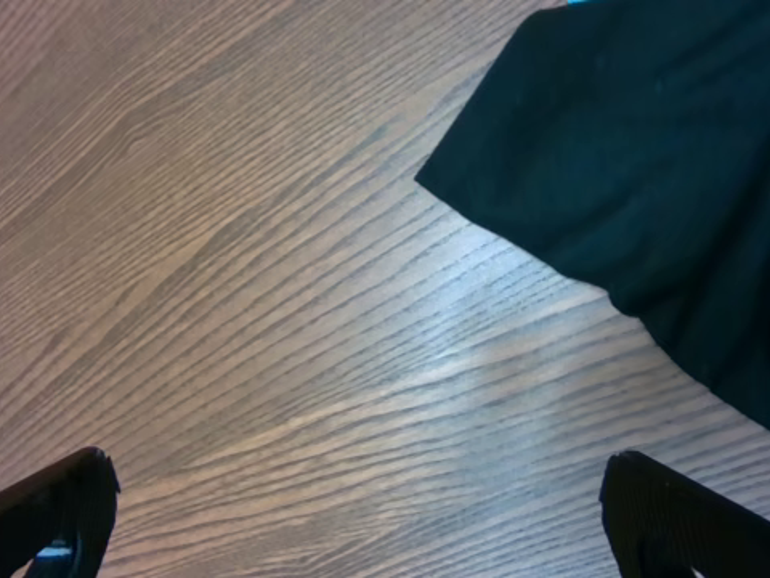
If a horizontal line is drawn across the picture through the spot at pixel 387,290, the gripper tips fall below it.
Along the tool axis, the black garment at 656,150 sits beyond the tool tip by 14 cm.
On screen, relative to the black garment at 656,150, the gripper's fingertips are lower.
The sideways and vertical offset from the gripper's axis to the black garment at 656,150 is 12 cm to the right and 3 cm up.
